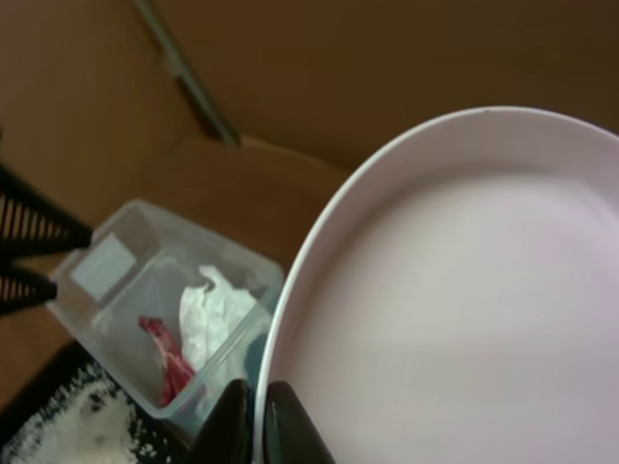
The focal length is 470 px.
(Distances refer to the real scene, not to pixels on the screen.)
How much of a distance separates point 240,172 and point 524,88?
1.561 ft

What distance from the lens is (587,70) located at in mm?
406

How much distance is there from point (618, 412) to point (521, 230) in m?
0.056

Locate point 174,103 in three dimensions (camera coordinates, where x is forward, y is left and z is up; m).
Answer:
(0.967, 0.286, 0.272)

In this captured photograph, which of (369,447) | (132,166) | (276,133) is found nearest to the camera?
(369,447)

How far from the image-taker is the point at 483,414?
4.97 inches

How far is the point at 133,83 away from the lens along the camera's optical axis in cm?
88.7

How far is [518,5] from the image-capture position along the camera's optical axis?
39.8 centimetres

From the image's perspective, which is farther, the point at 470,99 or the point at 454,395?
the point at 470,99

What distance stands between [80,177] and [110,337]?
381 millimetres

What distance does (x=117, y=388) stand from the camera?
56.8 centimetres

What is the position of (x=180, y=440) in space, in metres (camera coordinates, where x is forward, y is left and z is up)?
(0.484, 0.138, -0.221)

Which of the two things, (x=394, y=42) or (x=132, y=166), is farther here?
(x=132, y=166)

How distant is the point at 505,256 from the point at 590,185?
0.131 ft

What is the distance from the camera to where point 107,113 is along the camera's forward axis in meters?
0.863

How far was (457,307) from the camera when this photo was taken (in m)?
0.138

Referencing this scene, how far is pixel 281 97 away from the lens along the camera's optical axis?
0.715 meters

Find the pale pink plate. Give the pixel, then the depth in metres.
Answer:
(493, 308), 0.141 metres
